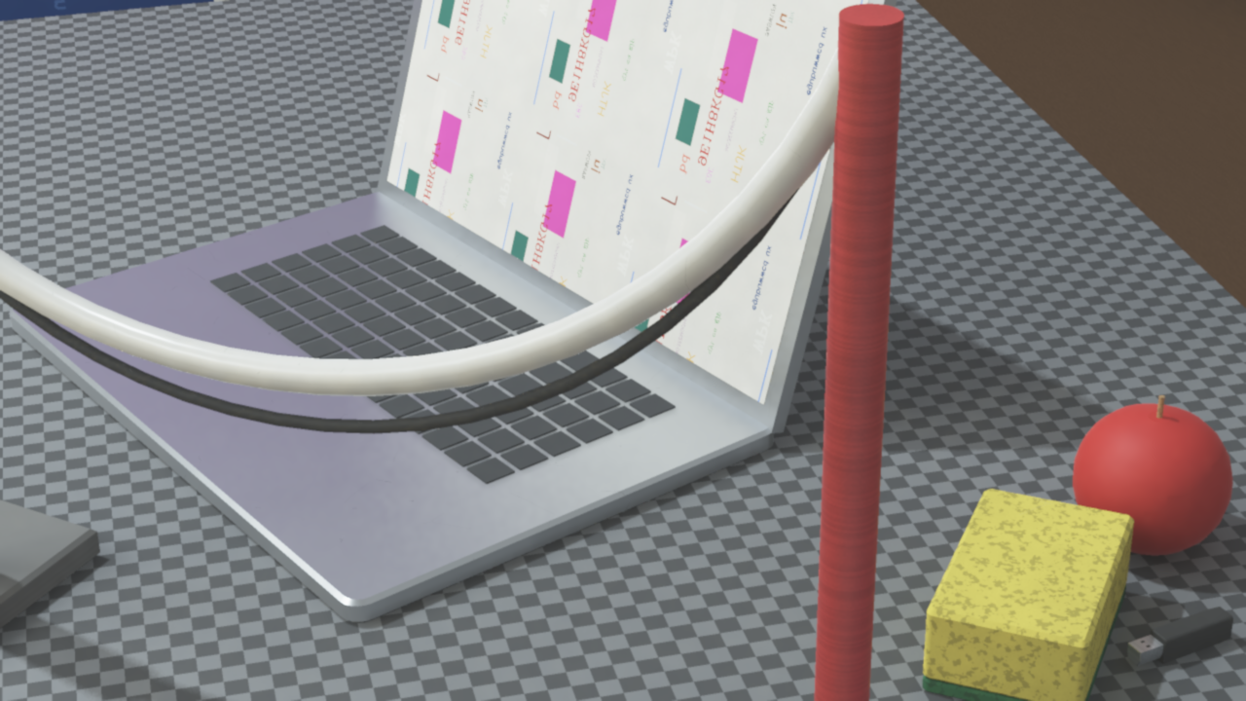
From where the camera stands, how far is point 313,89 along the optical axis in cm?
147.0

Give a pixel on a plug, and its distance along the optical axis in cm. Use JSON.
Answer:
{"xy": [1183, 637], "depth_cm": 90.3}

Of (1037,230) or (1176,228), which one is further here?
(1176,228)

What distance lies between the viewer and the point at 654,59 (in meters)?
1.106

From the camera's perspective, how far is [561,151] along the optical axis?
116.5cm

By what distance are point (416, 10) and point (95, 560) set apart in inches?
16.41

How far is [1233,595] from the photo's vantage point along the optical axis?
0.948m

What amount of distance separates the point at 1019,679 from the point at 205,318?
49.4cm

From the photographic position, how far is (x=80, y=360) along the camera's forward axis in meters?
1.120

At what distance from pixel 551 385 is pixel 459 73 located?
0.524 metres

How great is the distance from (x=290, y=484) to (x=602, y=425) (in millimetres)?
150

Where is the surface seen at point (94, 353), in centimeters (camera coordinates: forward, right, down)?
(84.0, -20.0, 0.1)

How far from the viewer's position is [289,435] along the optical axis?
1.052 metres

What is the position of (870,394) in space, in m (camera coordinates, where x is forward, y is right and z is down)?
(0.673, 0.075, 0.013)

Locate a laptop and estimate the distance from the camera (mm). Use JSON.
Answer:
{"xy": [490, 246], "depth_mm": 1216}

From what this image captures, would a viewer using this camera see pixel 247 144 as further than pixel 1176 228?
No

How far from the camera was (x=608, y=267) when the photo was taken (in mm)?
1138

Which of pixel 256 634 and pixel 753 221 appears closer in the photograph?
pixel 753 221

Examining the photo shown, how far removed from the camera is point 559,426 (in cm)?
105.6
